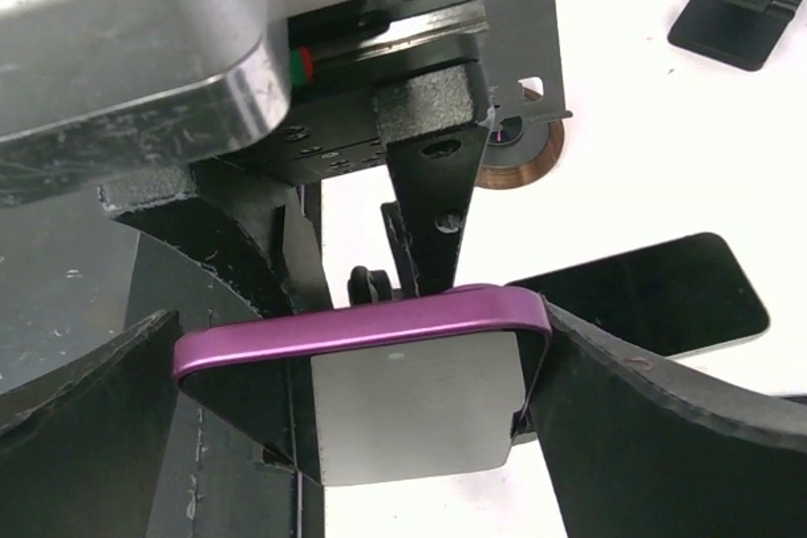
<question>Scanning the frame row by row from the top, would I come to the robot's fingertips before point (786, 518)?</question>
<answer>Yes</answer>
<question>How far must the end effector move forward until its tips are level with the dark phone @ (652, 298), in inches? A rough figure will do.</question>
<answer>About 5 in</answer>
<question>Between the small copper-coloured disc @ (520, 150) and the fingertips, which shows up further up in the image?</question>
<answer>The small copper-coloured disc @ (520, 150)</answer>
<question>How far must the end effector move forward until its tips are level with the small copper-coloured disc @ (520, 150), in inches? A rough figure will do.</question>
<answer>About 9 in</answer>
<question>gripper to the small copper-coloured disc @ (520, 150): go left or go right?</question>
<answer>Right</answer>
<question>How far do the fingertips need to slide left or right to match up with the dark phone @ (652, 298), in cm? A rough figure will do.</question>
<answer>Right 19 cm</answer>
